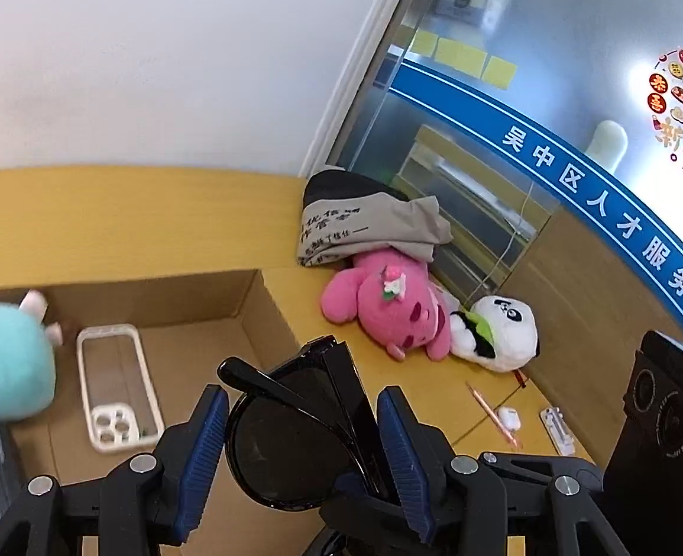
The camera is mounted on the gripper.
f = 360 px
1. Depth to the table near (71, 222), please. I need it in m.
Approximately 0.475 m.
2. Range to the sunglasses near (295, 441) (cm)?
I'd say 11.4 cm.
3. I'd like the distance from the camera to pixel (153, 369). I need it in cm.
Pixel (153, 369) sits about 35.1 cm away.
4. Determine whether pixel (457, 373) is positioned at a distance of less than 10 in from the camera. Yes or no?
No.
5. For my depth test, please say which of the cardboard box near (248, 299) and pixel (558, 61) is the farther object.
Pixel (558, 61) is farther.
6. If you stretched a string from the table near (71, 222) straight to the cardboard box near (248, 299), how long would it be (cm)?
My estimate is 34.8 cm.
